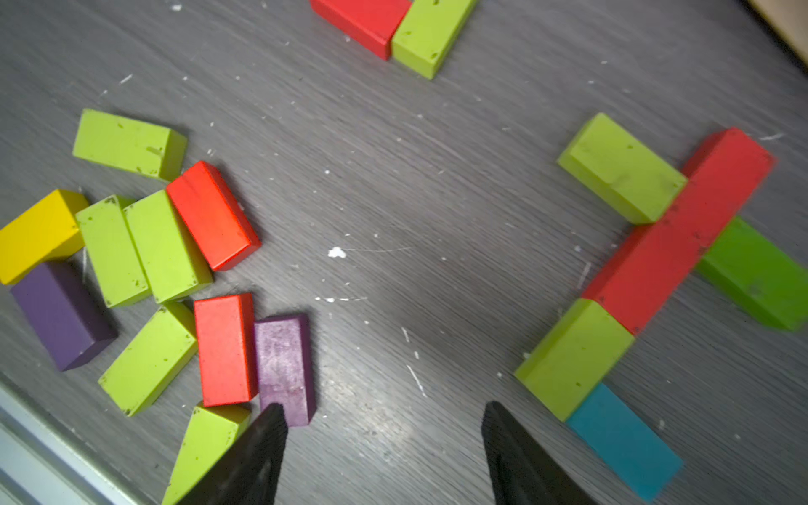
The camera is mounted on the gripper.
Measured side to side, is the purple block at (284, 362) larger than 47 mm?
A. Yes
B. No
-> B
